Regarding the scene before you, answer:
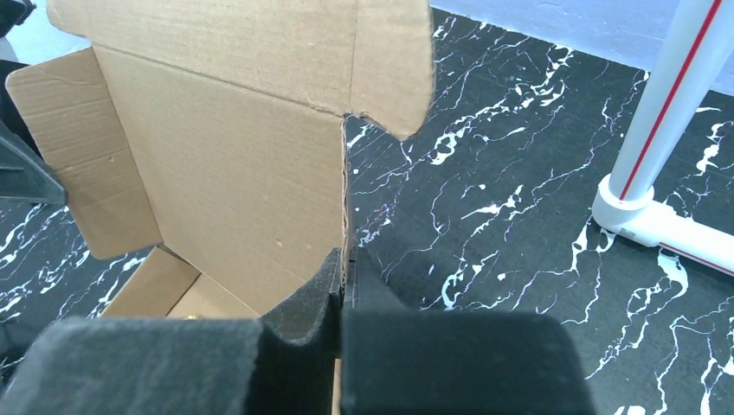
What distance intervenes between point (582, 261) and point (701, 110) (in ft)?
0.601

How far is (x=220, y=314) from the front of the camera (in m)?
0.375

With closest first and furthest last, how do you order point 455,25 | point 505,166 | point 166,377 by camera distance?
point 166,377 → point 505,166 → point 455,25

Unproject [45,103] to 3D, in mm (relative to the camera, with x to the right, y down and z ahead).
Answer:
(-221, -74, 254)

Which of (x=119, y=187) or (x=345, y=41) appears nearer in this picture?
(x=345, y=41)

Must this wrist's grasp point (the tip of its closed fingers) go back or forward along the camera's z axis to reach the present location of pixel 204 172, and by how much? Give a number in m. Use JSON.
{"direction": "forward", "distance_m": 0.069}

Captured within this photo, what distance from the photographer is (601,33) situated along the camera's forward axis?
0.377 m

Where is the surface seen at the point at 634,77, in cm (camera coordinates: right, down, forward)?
(26.4, -13.3, 36.8)

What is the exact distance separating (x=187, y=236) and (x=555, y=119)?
0.353 meters

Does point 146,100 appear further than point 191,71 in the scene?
Yes

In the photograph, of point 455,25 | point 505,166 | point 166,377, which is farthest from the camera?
point 455,25

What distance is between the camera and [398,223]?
1.207 feet

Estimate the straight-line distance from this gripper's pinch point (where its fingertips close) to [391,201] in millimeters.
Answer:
237

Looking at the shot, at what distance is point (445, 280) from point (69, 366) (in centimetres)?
31.4

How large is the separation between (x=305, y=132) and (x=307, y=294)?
0.073 m

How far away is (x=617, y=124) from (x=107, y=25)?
16.02 inches

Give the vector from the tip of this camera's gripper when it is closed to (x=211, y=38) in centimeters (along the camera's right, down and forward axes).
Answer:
(-5.8, -9.1, 0.9)

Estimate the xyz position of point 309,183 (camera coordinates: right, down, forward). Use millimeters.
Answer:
(-25, -12, 160)

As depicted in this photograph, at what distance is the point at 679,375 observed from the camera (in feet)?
0.812

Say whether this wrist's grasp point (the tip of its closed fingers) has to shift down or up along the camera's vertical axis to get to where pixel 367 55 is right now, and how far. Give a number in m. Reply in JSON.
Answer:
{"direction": "up", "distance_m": 0.062}

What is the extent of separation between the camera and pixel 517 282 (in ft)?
1.010

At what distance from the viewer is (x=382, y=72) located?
105 mm

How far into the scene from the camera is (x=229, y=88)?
0.164m

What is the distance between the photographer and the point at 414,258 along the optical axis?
34.6 cm

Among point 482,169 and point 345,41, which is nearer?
point 345,41

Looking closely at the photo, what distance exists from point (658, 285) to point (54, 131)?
452mm

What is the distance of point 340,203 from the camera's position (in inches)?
6.05
